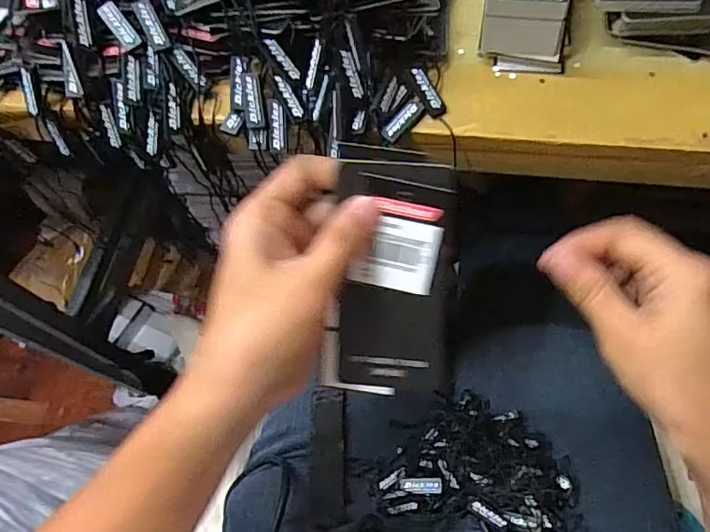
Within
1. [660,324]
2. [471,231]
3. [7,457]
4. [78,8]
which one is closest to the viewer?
[660,324]

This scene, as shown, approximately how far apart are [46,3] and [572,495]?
0.423 metres

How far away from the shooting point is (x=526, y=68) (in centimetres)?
28.3

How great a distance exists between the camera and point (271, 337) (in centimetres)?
20.5

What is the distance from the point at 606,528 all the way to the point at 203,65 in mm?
373

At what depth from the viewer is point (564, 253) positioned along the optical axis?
24.8cm

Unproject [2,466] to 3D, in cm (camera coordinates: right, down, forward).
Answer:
(-36.3, 20.7, 57.6)

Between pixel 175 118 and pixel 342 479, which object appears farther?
pixel 342 479

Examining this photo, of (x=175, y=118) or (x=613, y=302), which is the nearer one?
(x=613, y=302)

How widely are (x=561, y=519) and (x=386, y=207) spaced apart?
9.67 inches

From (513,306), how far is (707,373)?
21.0cm

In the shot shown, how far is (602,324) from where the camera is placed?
23.0cm

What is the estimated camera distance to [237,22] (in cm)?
26.9

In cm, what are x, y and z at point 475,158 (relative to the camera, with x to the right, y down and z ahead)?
(6.5, -5.8, 28.4)

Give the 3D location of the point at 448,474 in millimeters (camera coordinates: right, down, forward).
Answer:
(62, 137, 344)

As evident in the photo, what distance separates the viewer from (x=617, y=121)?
25.9 cm

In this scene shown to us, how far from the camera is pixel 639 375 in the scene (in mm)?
217

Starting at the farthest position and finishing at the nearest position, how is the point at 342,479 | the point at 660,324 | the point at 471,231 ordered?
the point at 471,231 > the point at 342,479 > the point at 660,324

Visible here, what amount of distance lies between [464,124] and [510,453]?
0.219m

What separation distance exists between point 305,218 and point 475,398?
0.739 ft

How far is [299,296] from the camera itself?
0.685 feet

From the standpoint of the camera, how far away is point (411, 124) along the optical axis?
27.1 cm

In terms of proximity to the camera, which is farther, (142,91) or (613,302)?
(142,91)
